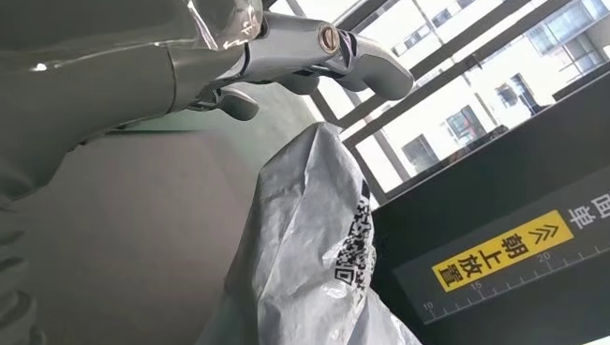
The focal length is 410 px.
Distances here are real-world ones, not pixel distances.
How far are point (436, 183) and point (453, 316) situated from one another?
0.096 metres

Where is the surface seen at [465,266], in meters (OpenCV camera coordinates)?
(0.111, 0.066, 0.279)

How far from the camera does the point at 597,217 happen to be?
242mm

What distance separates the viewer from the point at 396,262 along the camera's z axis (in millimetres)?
301

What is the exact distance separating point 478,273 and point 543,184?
0.072 meters

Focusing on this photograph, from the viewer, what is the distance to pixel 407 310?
299 mm

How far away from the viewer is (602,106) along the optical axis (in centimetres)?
23.9

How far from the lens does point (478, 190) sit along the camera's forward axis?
0.890ft

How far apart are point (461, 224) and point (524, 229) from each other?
0.127ft

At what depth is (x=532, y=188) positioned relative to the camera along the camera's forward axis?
258 mm

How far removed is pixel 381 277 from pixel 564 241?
12.4cm

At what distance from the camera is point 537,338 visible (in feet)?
0.853

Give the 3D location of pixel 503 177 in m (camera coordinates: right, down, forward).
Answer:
(0.130, 0.004, 0.265)

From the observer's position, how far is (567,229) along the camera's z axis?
0.818ft

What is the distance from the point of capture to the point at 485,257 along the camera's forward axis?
272 mm

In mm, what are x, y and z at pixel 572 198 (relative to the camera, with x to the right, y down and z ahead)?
(165, 16, 248)

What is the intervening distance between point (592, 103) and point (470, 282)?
13.5 centimetres
